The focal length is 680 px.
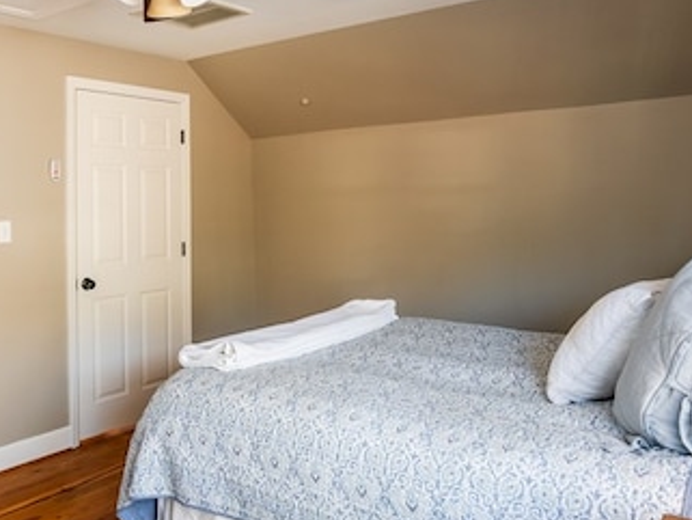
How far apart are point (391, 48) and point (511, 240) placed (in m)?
1.35

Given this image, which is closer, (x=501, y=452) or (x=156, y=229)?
(x=501, y=452)

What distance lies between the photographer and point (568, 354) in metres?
2.27

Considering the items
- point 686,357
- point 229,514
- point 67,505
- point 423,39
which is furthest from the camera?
point 423,39

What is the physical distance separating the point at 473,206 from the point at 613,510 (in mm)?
2780

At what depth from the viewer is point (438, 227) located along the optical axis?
14.5 feet

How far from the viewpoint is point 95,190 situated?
3823 mm

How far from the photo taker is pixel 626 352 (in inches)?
86.2

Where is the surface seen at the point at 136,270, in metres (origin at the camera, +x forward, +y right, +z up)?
(4.13, -1.32, -0.07)

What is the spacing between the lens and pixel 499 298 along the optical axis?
14.0 ft

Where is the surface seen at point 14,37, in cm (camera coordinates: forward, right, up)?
(330, -176, 117)

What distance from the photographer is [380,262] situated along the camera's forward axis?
4.68m

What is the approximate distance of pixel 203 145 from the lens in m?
4.61

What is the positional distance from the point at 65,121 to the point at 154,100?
0.69 meters

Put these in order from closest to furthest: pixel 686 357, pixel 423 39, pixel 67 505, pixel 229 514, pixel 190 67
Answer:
pixel 686 357 → pixel 229 514 → pixel 67 505 → pixel 423 39 → pixel 190 67

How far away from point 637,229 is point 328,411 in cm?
243

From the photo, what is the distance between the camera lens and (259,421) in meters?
2.17

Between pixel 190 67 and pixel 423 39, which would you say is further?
pixel 190 67

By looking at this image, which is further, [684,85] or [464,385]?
[684,85]

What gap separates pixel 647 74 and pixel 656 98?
21 centimetres

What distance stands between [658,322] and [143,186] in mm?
3105

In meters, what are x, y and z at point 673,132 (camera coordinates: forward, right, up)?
(3.69, 1.68, 0.67)

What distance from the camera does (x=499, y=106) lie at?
4081mm
